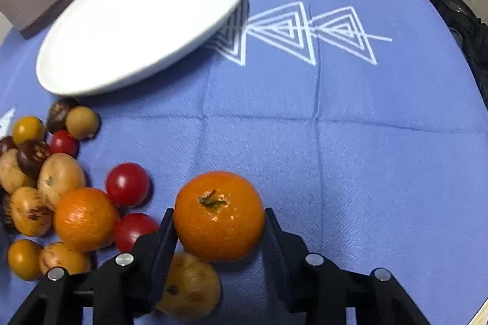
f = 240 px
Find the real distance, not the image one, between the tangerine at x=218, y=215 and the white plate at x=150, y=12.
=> Roughly 24.4 centimetres.
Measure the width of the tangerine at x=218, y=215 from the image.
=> Roughly 4.1 centimetres.
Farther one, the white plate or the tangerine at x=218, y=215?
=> The white plate.
